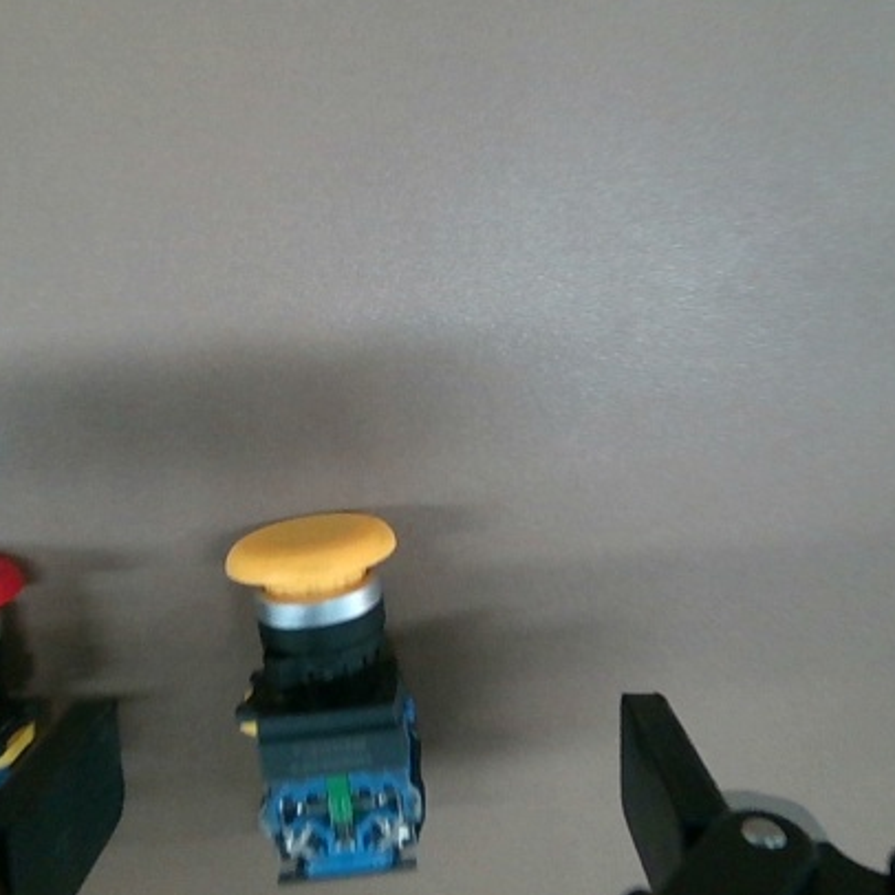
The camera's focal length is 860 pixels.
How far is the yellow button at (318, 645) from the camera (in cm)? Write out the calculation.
True span ≈ 8.3 cm
Endpoints: (303, 517), (346, 876)
Span in the image = √((346 − 303)² + (876 − 517)²) = 362 px
Depth = focal length × true span ÷ span in the image = 860 × 8.3 ÷ 362 = 19.7 cm
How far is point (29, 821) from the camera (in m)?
0.115
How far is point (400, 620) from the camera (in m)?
0.222
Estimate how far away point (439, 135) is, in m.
0.214
